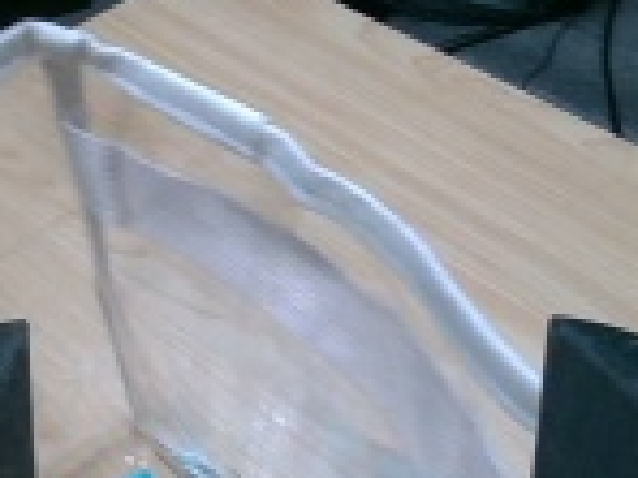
[request] The surface at column 127, row 475 and the surface at column 273, row 144: which is further from the camera?
[reply] The surface at column 127, row 475 is further away.
[request] The surface at column 493, row 36 and the surface at column 385, row 135: which is further from the camera?
[reply] The surface at column 493, row 36 is further away.
[request] The surface at column 622, row 419 and the surface at column 484, row 200: which is further from the camera?
[reply] The surface at column 484, row 200 is further away.
[request] Range to the surface at column 28, row 230, in centimetres?
[reply] Somewhere near 49.8 centimetres.
[request] I'd like to know the distance between the surface at column 385, row 135 and the surface at column 28, row 230. Report lengths in centimetres.
[reply] Roughly 21.0 centimetres in a straight line.
[request] Can you estimate how far the surface at column 484, row 200 is from the surface at column 622, row 419, in centimetres?
[reply] Estimated: 43.3 centimetres.
[request] Distance between the surface at column 493, row 36 and the surface at column 127, row 475 please
Report lengths in centimetres.
[reply] Roughly 154.7 centimetres in a straight line.
